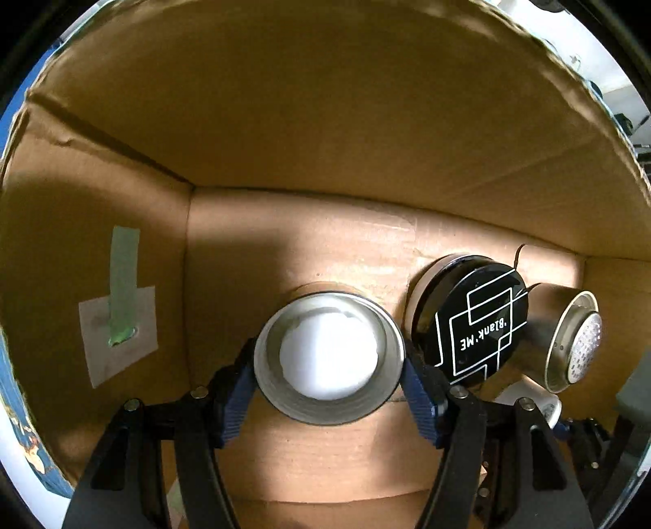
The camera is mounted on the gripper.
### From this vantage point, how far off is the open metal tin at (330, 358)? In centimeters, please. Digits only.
9.0

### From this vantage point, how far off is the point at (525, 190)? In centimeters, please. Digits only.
6.4

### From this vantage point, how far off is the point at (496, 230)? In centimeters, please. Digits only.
12.2

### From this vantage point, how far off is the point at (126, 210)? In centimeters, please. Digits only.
6.1

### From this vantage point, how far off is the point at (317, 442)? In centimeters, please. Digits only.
13.2

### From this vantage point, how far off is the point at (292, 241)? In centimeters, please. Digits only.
11.1

